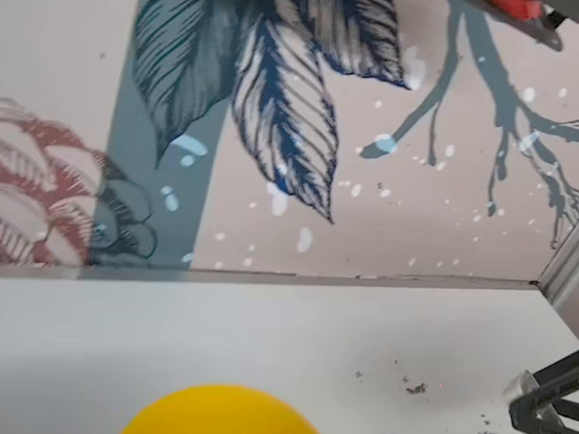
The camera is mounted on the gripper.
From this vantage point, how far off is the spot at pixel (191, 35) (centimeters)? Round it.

48 centimeters.

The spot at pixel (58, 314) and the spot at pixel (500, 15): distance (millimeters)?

382 millimeters.

